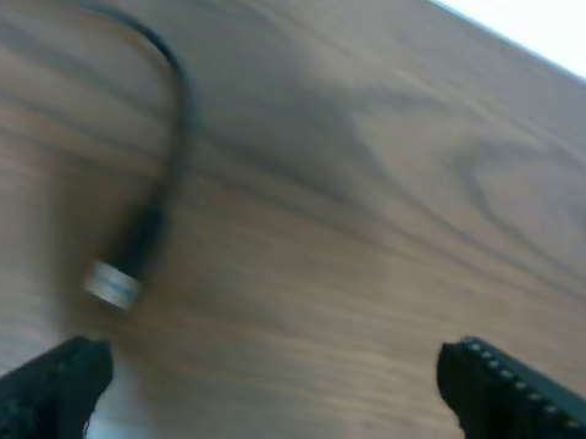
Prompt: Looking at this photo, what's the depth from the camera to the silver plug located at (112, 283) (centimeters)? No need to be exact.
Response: 16 cm

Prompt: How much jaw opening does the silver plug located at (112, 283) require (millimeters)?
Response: 13 mm

